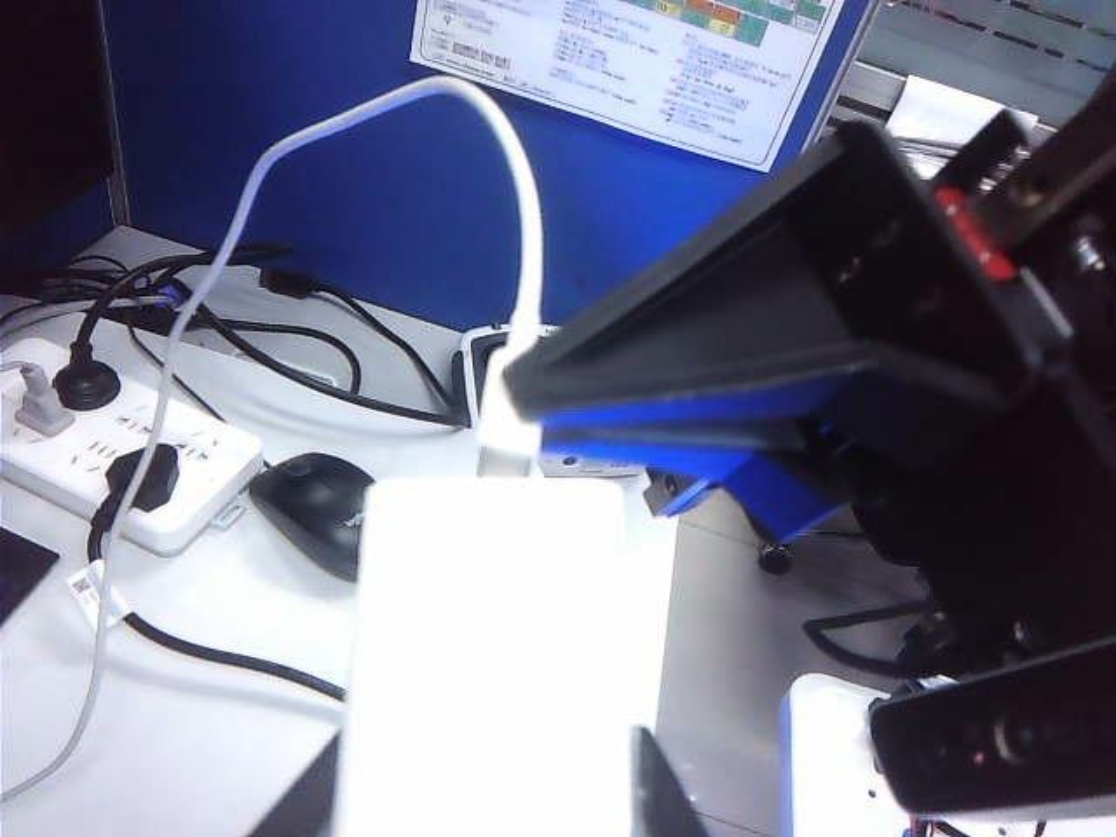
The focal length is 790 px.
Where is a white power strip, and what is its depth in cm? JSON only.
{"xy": [63, 466], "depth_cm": 47.7}
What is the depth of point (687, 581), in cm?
167.5
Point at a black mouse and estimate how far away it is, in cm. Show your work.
Position in the image: (311, 496)
Edge pixels: (293, 541), (358, 468)
Size in the image = sqrt((358 - 293)**2 + (541 - 468)**2) = 98 px
Actual size ~ 6.0 cm
Depth = focal length * actual size / size in the image = 790 * 6.0 / 98 = 48.4 cm
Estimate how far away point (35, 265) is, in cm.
69.0
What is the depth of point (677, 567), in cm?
169.8
